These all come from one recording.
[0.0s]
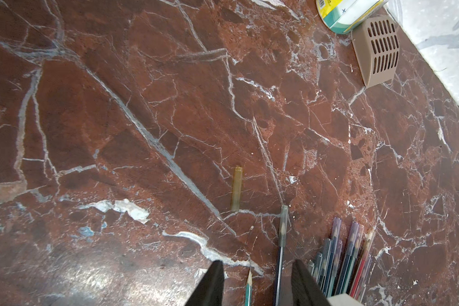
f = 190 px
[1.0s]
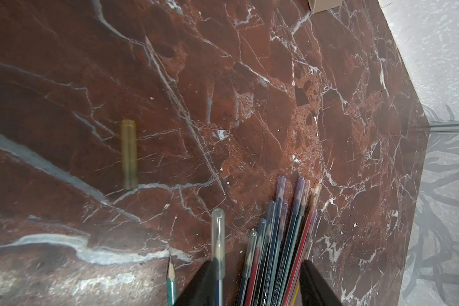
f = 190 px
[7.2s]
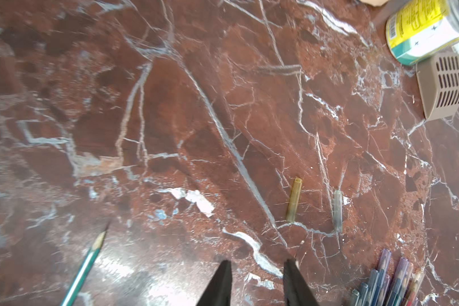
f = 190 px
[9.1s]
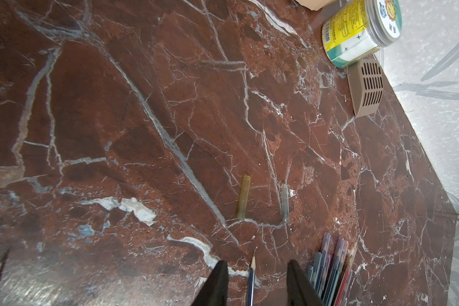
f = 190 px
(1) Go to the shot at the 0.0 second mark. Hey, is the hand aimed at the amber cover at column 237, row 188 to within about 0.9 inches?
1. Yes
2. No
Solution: 2
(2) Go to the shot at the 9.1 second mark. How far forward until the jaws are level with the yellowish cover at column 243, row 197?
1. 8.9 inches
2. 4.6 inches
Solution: 2
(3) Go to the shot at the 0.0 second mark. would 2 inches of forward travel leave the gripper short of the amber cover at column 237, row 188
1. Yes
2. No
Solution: 1
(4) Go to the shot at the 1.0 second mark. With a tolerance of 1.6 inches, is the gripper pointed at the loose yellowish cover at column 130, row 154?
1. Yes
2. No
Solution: 2
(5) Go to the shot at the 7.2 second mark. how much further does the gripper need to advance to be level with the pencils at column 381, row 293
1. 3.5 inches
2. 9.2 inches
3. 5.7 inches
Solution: 1
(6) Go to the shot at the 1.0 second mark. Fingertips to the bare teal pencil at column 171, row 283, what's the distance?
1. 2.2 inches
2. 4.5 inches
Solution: 2
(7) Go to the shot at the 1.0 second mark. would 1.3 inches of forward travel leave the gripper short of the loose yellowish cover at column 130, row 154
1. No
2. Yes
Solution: 2
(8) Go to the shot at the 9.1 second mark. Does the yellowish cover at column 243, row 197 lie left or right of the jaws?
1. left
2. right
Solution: 1
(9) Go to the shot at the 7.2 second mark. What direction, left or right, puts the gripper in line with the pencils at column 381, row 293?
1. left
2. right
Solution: 2
